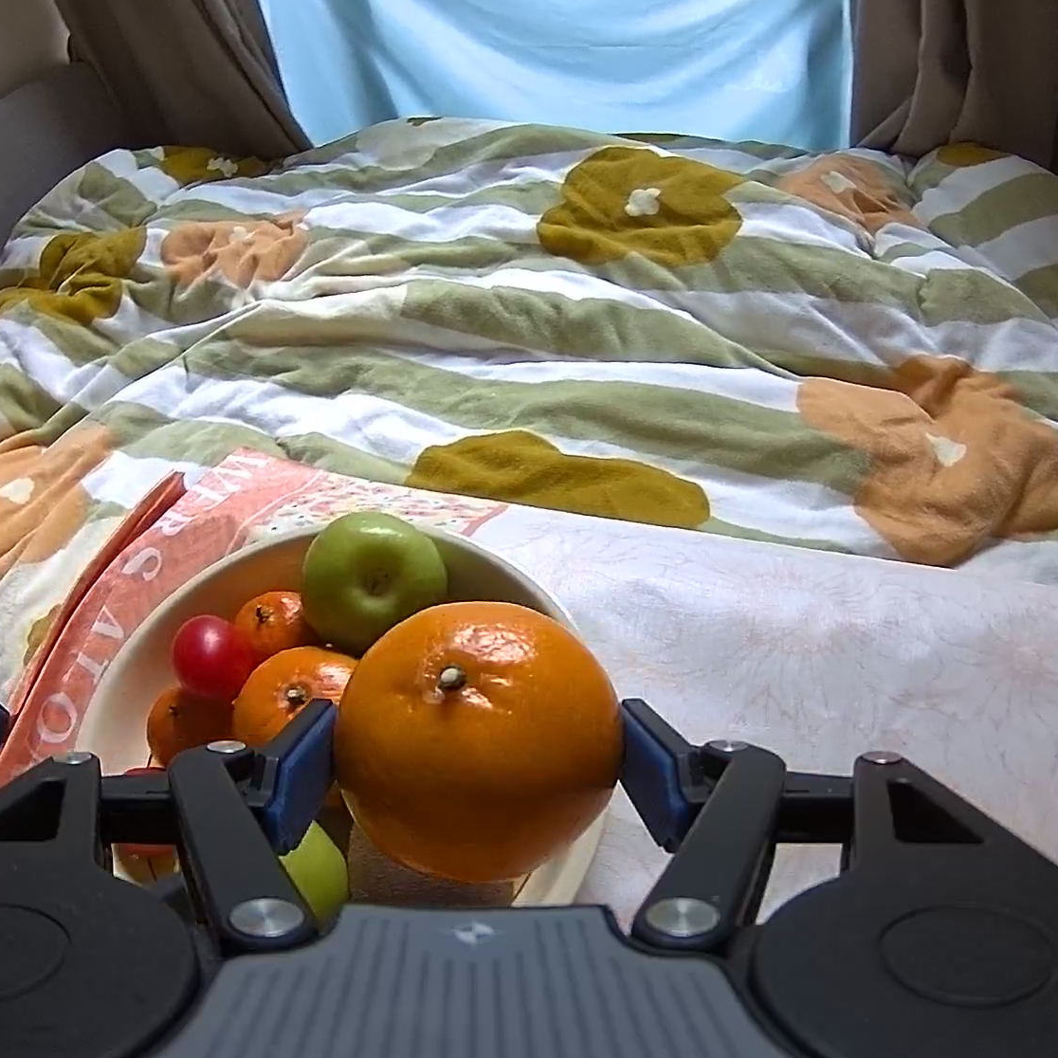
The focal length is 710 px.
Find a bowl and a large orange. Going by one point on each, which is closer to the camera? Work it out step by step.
Bowl: pixel (110, 730), depth ≈ 24.9 cm
Large orange: pixel (479, 734), depth ≈ 11.4 cm
Compare the depths: 11.4 < 24.9
Answer: large orange
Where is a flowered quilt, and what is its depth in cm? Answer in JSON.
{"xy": [921, 362], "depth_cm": 57.2}
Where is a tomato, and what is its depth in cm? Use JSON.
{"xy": [210, 652], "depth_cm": 23.3}
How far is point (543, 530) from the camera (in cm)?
32.8
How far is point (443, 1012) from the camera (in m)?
0.046
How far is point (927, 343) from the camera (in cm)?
58.1
